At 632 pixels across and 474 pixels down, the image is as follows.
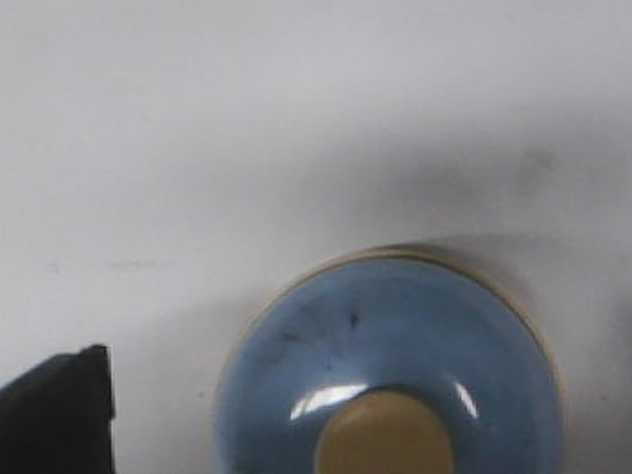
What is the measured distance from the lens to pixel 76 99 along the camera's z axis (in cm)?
18.3

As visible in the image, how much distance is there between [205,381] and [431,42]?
0.081 meters

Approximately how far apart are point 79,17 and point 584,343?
12.0cm

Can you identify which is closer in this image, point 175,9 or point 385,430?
point 385,430

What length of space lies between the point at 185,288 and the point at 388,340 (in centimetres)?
5.4

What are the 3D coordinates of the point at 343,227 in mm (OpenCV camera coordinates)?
(6, -2, 176)

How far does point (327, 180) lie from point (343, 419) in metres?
0.059

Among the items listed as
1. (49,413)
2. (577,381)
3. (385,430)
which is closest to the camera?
(49,413)

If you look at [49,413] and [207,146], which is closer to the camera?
[49,413]

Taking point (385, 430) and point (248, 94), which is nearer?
point (385, 430)

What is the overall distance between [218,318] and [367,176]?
0.040 meters

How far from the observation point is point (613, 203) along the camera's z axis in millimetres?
170

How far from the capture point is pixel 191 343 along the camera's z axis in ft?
0.581

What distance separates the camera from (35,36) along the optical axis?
185mm

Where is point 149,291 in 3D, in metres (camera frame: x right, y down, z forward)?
(-0.032, 0.011, 0.179)

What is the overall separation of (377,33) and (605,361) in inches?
3.15

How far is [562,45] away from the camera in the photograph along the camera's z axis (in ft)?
0.569

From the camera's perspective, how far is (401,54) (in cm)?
17.7

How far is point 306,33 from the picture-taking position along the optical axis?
0.588 feet

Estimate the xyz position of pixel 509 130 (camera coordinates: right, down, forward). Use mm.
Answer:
(39, -21, 173)

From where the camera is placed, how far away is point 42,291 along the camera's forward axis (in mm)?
181

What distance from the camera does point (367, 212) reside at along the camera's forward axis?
0.175 metres

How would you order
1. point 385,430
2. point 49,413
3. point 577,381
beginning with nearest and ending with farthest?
point 49,413 → point 385,430 → point 577,381
